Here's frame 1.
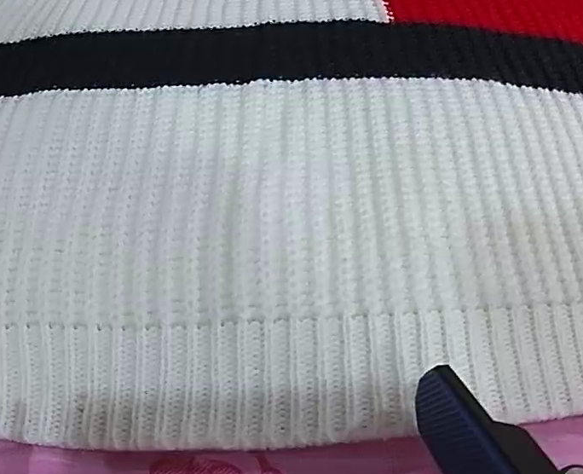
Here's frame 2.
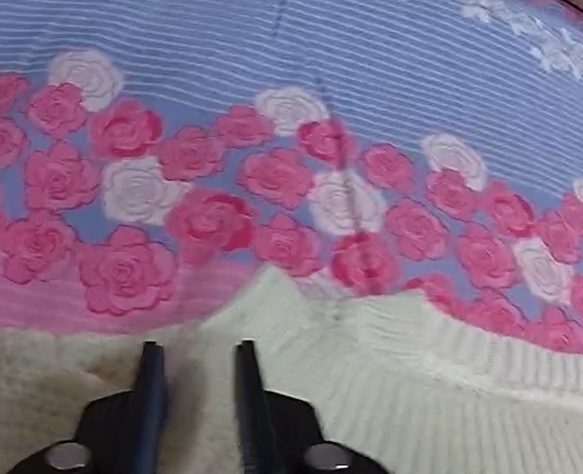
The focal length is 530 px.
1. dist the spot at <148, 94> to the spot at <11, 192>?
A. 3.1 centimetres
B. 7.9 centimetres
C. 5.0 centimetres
B
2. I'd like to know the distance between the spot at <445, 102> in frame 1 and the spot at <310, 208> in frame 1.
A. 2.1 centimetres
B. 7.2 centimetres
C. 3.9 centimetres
B
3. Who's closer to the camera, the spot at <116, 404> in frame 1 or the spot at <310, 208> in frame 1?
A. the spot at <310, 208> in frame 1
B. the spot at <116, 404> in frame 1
B
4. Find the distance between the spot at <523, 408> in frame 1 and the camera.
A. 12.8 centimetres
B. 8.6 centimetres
A
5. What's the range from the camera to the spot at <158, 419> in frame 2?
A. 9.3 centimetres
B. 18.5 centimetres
A
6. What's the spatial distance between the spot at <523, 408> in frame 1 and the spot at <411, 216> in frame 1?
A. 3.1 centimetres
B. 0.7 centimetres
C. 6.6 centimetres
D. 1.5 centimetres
C
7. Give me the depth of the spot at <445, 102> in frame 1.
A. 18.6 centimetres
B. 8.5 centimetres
A
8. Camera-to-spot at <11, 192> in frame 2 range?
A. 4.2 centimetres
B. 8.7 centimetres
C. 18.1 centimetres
C
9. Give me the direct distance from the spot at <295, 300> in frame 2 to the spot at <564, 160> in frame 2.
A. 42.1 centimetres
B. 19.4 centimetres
B
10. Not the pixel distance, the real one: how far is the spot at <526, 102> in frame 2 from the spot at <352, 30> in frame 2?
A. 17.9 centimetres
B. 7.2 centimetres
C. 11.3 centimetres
C
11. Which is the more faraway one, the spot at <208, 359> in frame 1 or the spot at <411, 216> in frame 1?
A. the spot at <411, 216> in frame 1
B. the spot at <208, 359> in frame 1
A
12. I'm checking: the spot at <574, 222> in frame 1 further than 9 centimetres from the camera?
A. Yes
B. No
A
